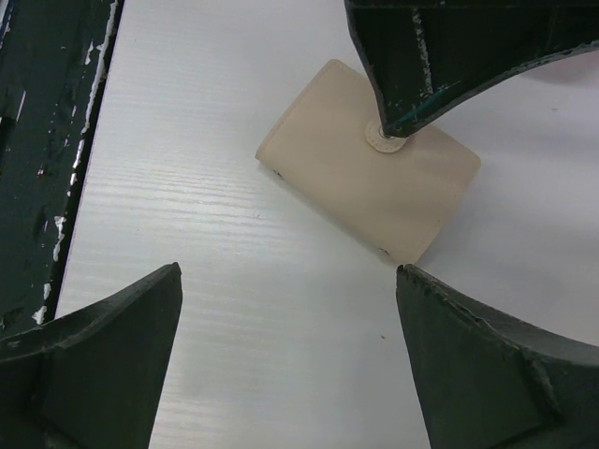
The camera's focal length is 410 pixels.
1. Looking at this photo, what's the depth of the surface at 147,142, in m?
0.23 m
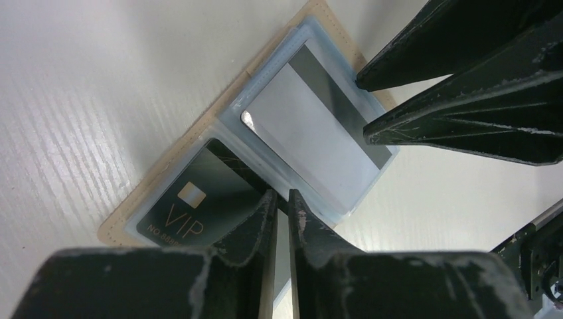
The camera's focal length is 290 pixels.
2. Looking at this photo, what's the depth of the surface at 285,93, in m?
0.15 m
